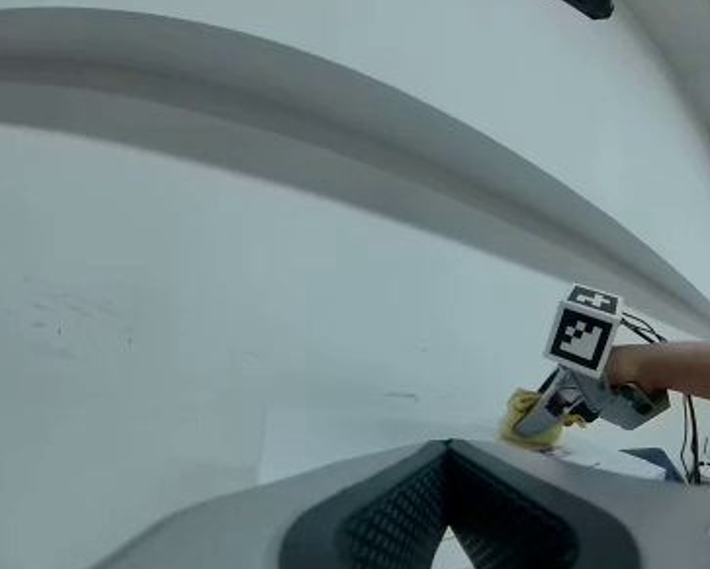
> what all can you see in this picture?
there's a yellow cloth, a hand-held gripper with a marker cube on it, someone's arm, some black cables, a pale wall and dark gripper fingers up front.
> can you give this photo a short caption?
wiping up by a scuffed white wall
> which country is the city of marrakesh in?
morocco
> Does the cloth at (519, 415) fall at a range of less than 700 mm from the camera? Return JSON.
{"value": true}
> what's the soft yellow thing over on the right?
a cloth
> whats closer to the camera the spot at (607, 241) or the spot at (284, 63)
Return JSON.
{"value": "spot at (284, 63)"}
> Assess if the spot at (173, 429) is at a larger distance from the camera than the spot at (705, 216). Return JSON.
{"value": false}
